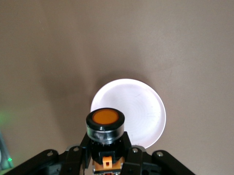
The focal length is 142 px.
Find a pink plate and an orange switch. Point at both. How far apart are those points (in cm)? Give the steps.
Pink plate: pixel (140, 109), depth ≈ 35.5 cm
Orange switch: pixel (105, 125), depth ≈ 11.8 cm
Difference across the image ≈ 7.2 cm
Depth difference = 35.5 − 11.8 = 23.7 cm
Straight-line distance = √(difference across the image² + depth difference²) = √(7.2² + 23.7²) = 24.8 cm
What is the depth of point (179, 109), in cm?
33.6
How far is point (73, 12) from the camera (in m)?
0.359
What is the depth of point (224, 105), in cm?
31.5
